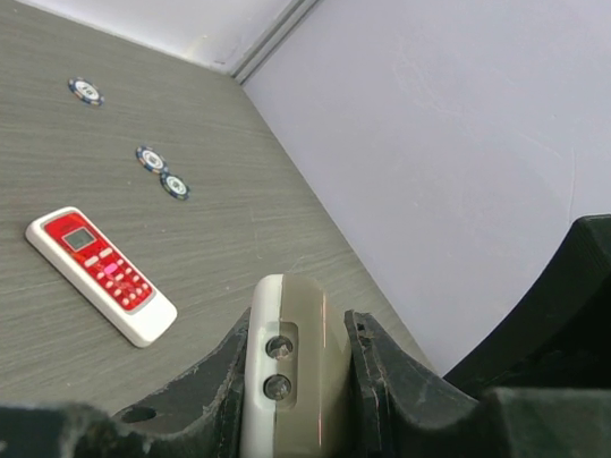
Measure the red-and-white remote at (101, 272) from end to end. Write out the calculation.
Real size ≈ 13.3 cm
Edges: (44, 215), (161, 332)
Size in pixels = sqrt((161 - 44)^2 + (332 - 215)^2) = 165 px
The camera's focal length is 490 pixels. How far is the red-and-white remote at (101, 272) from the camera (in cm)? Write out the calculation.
Depth = focal length * real size / size in pixels = 490 * 13.3 / 165 = 39.5 cm
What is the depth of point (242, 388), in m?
0.092
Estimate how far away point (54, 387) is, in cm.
33.3
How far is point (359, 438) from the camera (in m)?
0.094
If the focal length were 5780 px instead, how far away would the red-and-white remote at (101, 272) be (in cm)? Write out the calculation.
Depth = focal length * real size / size in pixels = 5780 * 13.3 / 165 = 465.9 cm
